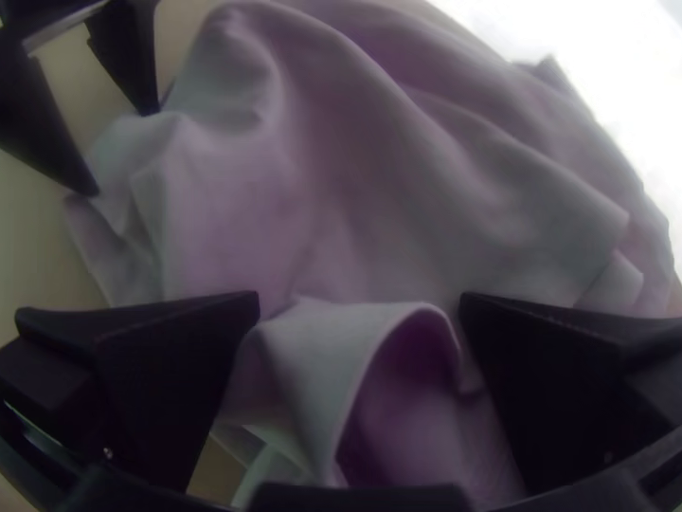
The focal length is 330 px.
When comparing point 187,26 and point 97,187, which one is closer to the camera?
point 97,187

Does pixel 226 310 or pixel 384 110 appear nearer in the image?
pixel 226 310

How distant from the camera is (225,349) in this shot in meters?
0.086

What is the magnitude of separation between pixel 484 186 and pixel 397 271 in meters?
0.055

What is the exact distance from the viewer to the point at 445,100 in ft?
0.494

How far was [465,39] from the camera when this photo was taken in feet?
0.732

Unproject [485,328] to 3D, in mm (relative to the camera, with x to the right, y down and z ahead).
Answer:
(43, 23, 89)

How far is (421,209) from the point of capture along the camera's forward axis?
13.3 cm

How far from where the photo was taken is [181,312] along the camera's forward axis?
67 mm

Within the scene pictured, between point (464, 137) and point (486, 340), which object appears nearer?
point (486, 340)

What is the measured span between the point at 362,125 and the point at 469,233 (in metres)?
0.070

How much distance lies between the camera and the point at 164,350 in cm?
5.9

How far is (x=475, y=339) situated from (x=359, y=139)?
0.100 meters

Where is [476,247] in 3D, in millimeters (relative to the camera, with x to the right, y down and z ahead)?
(56, -2, 126)

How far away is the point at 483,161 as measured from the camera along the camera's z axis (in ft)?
0.447

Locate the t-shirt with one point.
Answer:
(313, 352)

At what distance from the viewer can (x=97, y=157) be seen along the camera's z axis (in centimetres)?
14.8

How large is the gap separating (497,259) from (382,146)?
0.071m
